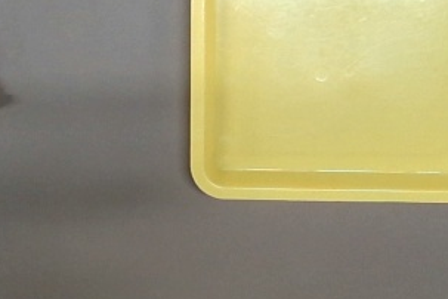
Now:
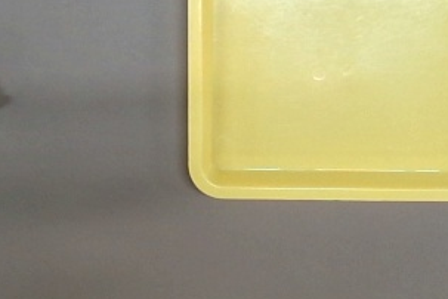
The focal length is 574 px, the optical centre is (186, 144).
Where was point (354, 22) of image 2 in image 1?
[356, 23]
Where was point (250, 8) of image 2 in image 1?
[253, 8]
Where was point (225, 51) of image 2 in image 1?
[227, 51]
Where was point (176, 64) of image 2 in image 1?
[179, 64]
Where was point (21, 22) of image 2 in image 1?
[23, 22]
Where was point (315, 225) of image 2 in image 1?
[317, 226]
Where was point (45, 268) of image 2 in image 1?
[46, 268]
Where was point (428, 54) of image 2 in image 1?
[430, 55]
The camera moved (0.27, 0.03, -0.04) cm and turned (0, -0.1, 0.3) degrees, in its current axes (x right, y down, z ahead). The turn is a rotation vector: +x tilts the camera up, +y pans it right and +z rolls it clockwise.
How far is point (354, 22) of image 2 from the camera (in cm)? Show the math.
In image 1: (356, 23)
Lens distortion: small
With the camera's turn undone = (356, 23) rotated by (0, 0.1, -0.3) degrees = (356, 22)
Shift in x = 356 - 354 = 2 px, too small to triangulate
Estimated depth ~ 58.8 cm
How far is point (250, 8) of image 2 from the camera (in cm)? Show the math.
In image 1: (253, 8)
Lens distortion: small
With the camera's turn undone = (253, 8) rotated by (0, 0.1, -0.3) degrees = (253, 8)
Shift in x = 253 - 250 = 3 px, too small to triangulate
Estimated depth ~ 59.0 cm
